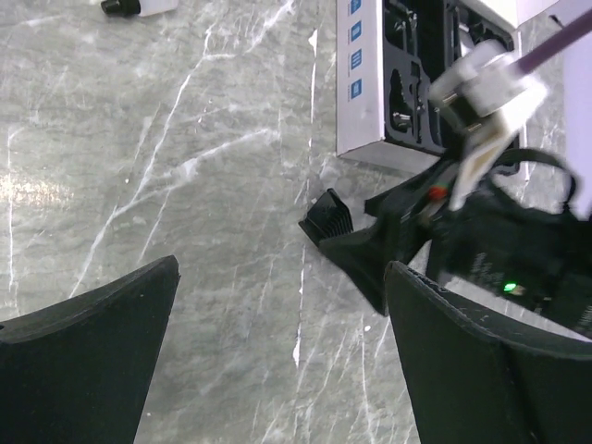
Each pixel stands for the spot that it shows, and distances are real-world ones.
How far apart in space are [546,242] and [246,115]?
0.238 metres

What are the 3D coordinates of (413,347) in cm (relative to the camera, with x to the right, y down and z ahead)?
(3.8, 3.9, 11.6)

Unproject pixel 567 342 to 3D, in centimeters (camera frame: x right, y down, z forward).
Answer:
(5.4, 2.3, 7.1)

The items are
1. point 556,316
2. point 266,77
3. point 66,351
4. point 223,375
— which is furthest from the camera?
point 266,77

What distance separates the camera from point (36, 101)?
0.229 metres

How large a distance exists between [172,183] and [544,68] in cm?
72.1

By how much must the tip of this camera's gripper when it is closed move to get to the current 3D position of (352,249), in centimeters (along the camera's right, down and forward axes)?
(4.8, 0.0, 11.2)

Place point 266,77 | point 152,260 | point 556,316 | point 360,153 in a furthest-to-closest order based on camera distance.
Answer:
point 360,153
point 266,77
point 152,260
point 556,316

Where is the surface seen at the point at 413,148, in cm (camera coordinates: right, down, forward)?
(11.5, -7.3, 34.9)

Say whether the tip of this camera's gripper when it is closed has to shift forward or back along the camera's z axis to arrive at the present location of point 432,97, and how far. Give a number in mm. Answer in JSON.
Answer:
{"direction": "forward", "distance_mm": 35}

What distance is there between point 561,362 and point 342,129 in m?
0.325

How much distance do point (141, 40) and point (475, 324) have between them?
0.290 meters

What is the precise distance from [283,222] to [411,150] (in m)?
0.139

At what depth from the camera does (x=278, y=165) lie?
327 mm

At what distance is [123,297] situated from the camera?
0.103 m

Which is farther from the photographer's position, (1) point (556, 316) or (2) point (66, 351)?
(1) point (556, 316)

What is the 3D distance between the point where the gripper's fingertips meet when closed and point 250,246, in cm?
15.9

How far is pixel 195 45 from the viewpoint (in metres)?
0.291

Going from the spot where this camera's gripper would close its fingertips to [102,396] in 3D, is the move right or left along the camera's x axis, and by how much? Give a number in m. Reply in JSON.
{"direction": "left", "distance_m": 0.044}

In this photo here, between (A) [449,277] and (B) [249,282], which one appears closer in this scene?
(A) [449,277]

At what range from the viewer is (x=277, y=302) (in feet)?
1.036

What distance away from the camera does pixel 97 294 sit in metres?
0.101

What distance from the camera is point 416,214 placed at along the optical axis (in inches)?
7.74

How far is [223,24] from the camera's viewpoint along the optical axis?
30.6 cm

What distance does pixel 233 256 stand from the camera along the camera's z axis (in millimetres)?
296

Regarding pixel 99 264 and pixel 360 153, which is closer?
pixel 99 264

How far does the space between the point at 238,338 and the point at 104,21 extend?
0.256 meters
